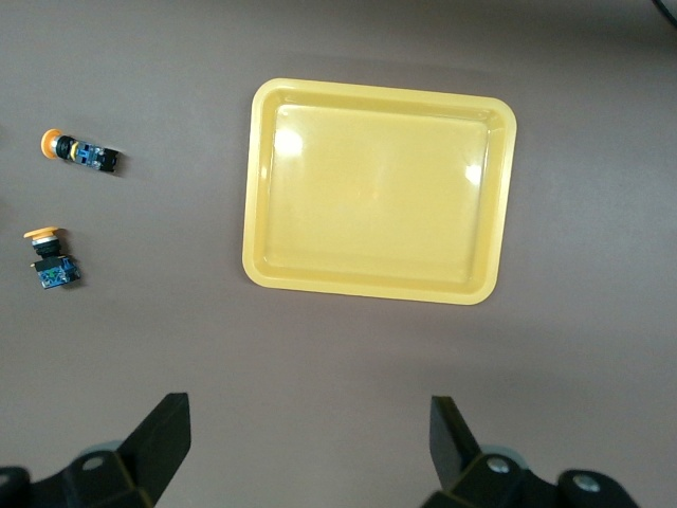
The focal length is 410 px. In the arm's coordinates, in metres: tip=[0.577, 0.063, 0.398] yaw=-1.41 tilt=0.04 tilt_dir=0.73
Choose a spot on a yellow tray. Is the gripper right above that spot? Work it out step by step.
Yellow tray: at (377, 185)
Spot straight below the gripper: (336, 274)
Error right in the picture ≈ 0.057 m
Error up in the picture ≈ 0.118 m
Picture right, in the arm's axes = (cos(yaw), sin(yaw)) = (cos(-1.41), sin(-1.41)) = (0.160, -0.987)
Picture up, in the arm's axes = (-sin(yaw), cos(yaw)) = (0.987, 0.160)
Move = error right · picture right + error up · picture up = 0.057 · (0.160, -0.987) + 0.118 · (0.987, 0.160) = (0.126, -0.037) m
New position = tip + move = (0.577, 0.063) + (0.126, -0.037) = (0.703, 0.026) m
Length of the move = √(0.126² + (-0.037)²) = 0.131 m
Lined up (within 0.02 m)? 0.131 ≥ 0.02, so no
